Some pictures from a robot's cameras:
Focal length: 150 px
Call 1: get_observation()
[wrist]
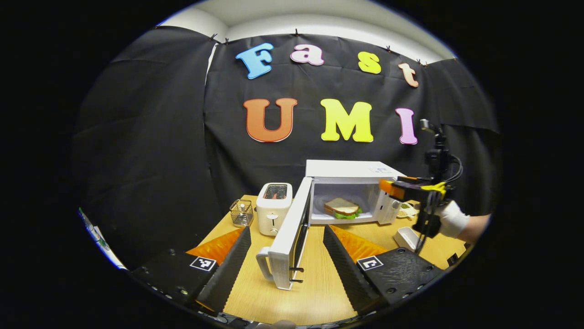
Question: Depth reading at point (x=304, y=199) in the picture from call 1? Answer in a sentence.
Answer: The depth at point (x=304, y=199) in the picture from call 1 is 33.9 cm.

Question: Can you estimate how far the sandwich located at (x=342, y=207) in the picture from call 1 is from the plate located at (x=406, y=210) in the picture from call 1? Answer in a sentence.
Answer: The direct distance between the plate located at (x=406, y=210) in the picture from call 1 and the sandwich located at (x=342, y=207) in the picture from call 1 works out to 40.7 cm.

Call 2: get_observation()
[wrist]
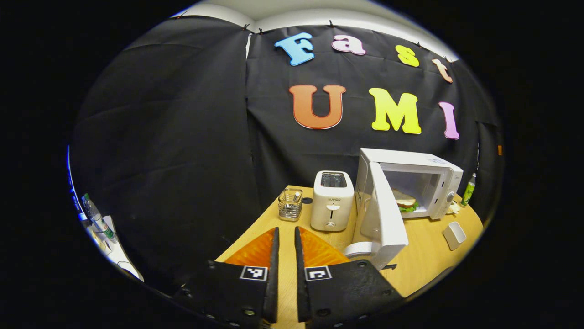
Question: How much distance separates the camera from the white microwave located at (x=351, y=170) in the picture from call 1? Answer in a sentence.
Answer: The picture puts the white microwave located at (x=351, y=170) in the picture from call 1 at a depth of 55.2 cm.

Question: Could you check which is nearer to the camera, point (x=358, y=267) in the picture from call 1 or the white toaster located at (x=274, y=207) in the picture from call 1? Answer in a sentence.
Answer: Of point (x=358, y=267) in the picture from call 1 and the white toaster located at (x=274, y=207) in the picture from call 1, the camera is closer to point (x=358, y=267) in the picture from call 1.

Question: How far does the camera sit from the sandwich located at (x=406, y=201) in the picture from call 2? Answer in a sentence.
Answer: In camera coordinates, the sandwich located at (x=406, y=201) in the picture from call 2 has a depth of 39.9 cm.

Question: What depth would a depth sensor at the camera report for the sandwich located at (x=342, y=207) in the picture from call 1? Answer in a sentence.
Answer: From the lens, the sandwich located at (x=342, y=207) in the picture from call 1 is about 55.3 cm away.

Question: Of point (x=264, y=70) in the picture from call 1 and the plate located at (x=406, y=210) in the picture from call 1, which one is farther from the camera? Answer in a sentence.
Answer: From the camera's viewpoint, the farther of the plate located at (x=406, y=210) in the picture from call 1 and point (x=264, y=70) in the picture from call 1 is point (x=264, y=70) in the picture from call 1.

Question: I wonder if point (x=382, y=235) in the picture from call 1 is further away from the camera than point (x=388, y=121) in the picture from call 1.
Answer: no

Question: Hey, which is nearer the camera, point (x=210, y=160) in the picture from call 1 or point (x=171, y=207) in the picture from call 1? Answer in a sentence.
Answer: Looking at point (x=210, y=160) in the picture from call 1 and point (x=171, y=207) in the picture from call 1, the camera sits closer to point (x=171, y=207) in the picture from call 1.

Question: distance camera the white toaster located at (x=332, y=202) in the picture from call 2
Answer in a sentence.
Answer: Seen from the camera, the white toaster located at (x=332, y=202) in the picture from call 2 lies at a depth of 38.5 cm.

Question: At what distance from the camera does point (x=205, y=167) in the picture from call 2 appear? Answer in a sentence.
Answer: The depth of point (x=205, y=167) in the picture from call 2 is 61.5 cm.

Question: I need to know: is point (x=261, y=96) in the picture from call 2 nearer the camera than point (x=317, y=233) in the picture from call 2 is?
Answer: no

